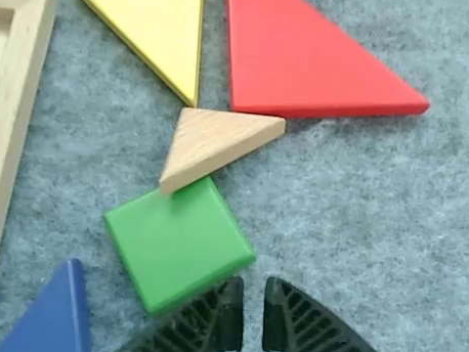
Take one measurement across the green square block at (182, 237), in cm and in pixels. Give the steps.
Real size ≈ 3.5 cm
Opposite edges: (125, 266), (232, 214)
Apparent size = √((232 - 125)² + (266 - 214)²) = 119 px
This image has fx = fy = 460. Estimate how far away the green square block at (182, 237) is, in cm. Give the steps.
Distance from the camera = focal length × real size / apparent size = 460 × 3.5 / 119 = 13.5 cm
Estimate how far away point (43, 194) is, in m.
0.15
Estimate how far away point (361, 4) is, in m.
0.18
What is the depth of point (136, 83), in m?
0.16
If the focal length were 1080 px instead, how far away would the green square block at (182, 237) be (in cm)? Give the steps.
Distance from the camera = focal length × real size / apparent size = 1080 × 3.5 / 119 = 31.8 cm
